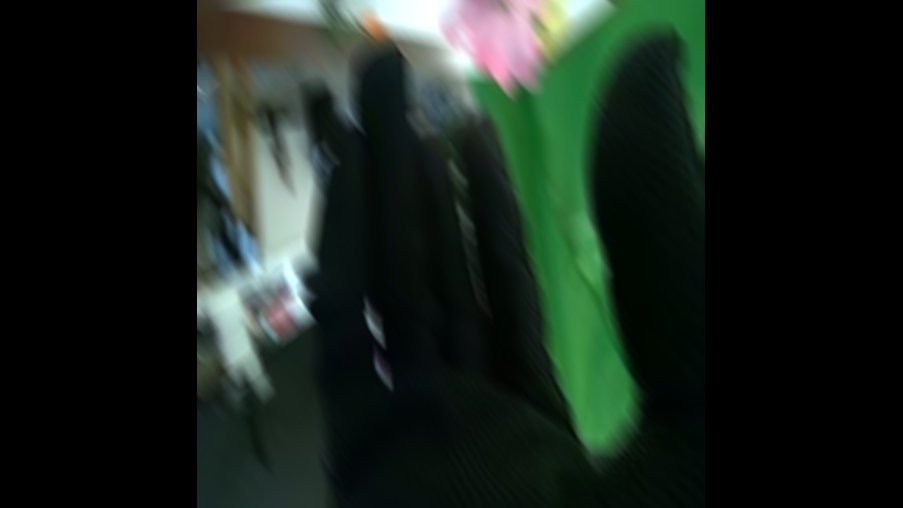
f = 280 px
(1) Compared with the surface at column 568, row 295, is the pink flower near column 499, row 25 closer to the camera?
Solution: Yes
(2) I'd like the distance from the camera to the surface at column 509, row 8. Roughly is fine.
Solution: Approximately 18 cm
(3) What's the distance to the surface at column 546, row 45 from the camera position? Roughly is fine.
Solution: Approximately 25 cm
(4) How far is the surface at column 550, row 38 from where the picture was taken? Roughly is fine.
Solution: Approximately 25 cm
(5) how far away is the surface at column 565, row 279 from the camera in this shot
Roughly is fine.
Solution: Approximately 136 cm
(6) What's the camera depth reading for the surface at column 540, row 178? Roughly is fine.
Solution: Approximately 136 cm
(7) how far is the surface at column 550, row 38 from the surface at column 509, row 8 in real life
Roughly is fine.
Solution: Approximately 9 cm
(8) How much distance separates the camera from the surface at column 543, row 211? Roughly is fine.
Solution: Approximately 138 cm
